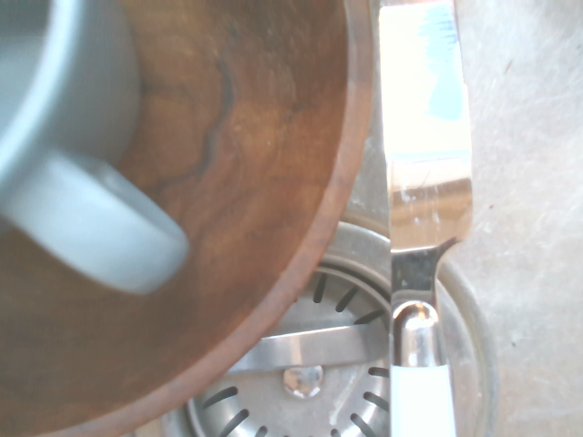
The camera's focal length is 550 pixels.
From the camera, how far is the spot at (x=506, y=173)?
A) 163 millimeters
B) 112 millimeters
C) 238 millimeters
D) 77 millimeters
Answer:
A
How far does the spot at (x=536, y=216) lie from the point of view of this shot?
A) 162 millimeters
B) 79 millimeters
Answer:
A
How far is the spot at (x=506, y=173) from the spot at (x=481, y=25)?
A) 208 millimeters
B) 95 millimeters
C) 44 millimeters
Answer:
C
Checking: how far is the spot at (x=540, y=172) from my camera right now?
A) 45 millimeters
B) 85 millimeters
C) 162 millimeters
Answer:
C
Need depth of the spot at (x=486, y=54) from the camera.
A) 77 millimeters
B) 163 millimeters
Answer:
B
How far away does the spot at (x=506, y=300) sit from the point where this was shot?
A) 332 millimeters
B) 163 millimeters
Answer:
B
